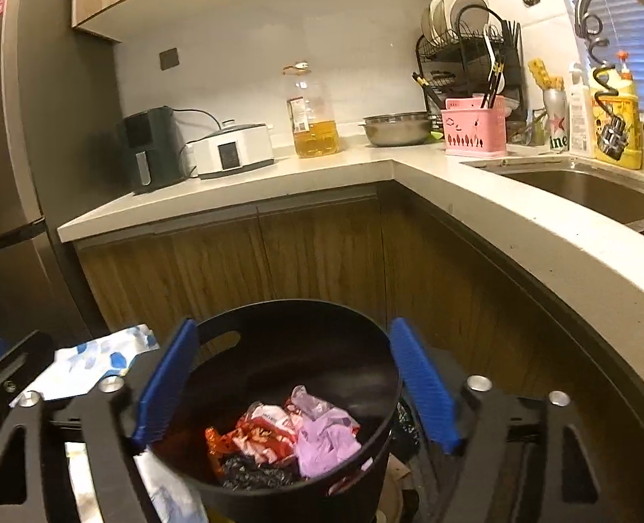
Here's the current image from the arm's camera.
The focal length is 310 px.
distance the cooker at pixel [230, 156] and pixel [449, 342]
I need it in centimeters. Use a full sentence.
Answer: Measured point to point, the cooker at pixel [230, 156] and pixel [449, 342] are 78.3 cm apart.
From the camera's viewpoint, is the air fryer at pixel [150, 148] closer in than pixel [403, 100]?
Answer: Yep.
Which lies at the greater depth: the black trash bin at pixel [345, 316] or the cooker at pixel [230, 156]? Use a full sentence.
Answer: Of the black trash bin at pixel [345, 316] and the cooker at pixel [230, 156], the one with the larger depth is the cooker.
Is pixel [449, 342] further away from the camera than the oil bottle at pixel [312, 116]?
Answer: Nope.
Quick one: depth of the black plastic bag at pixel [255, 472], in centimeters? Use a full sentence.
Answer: From the lens, the black plastic bag at pixel [255, 472] is about 26.9 cm away.
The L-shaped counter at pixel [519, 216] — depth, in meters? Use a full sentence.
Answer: In camera coordinates, the L-shaped counter at pixel [519, 216] has a depth of 0.239 m.
